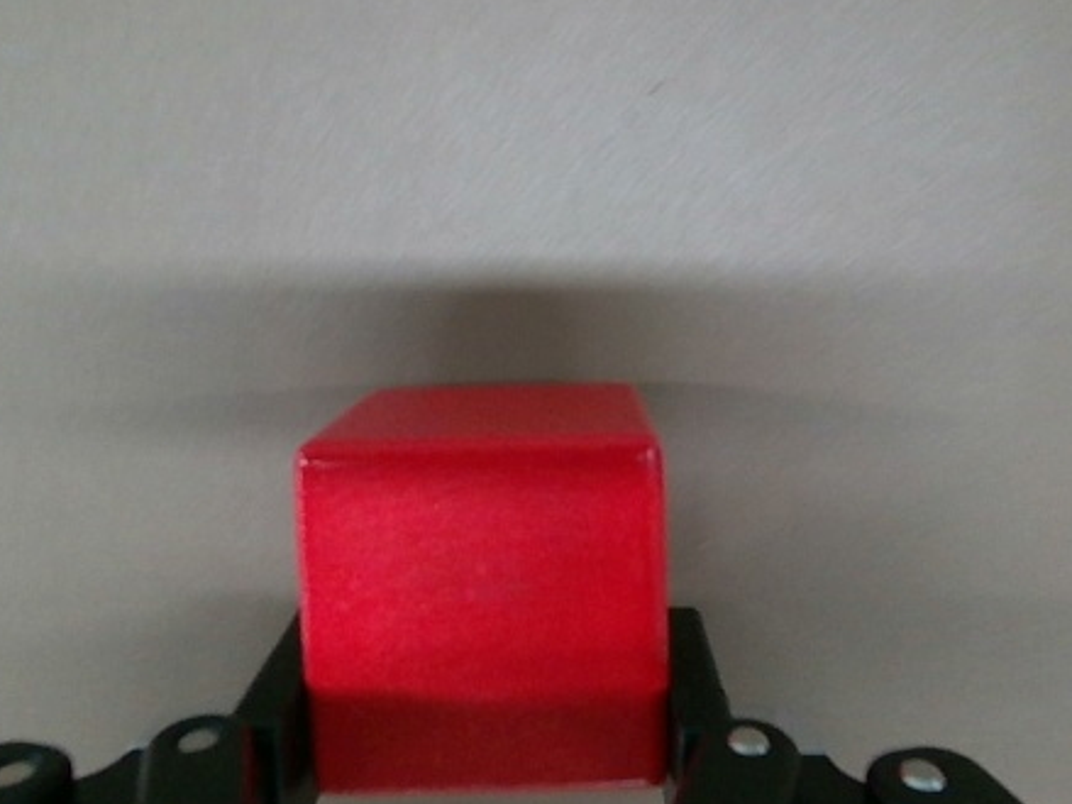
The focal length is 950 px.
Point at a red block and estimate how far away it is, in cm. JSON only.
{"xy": [482, 521], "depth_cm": 12.8}
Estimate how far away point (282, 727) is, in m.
0.123
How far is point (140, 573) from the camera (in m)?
0.181
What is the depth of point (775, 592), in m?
0.182
